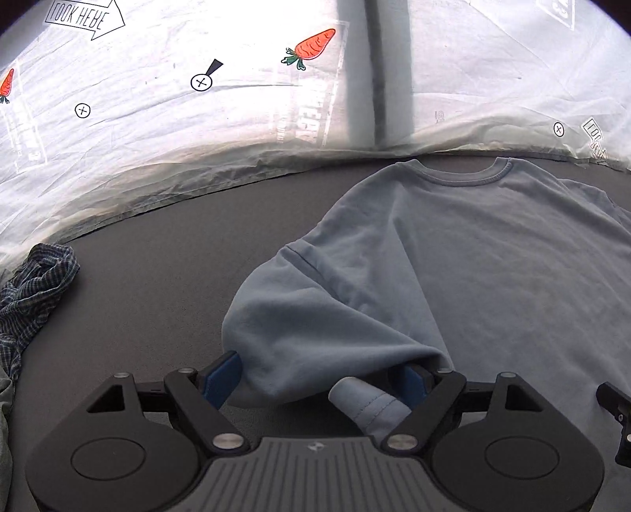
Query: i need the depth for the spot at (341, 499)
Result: ~0.043 meters.
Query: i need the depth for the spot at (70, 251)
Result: ~0.307 meters.
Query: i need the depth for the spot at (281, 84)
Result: ~0.305 meters.
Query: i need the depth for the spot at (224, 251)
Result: ~0.293 meters.
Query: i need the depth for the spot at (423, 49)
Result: ~0.255 meters.
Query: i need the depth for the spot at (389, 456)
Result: ~0.055 meters.
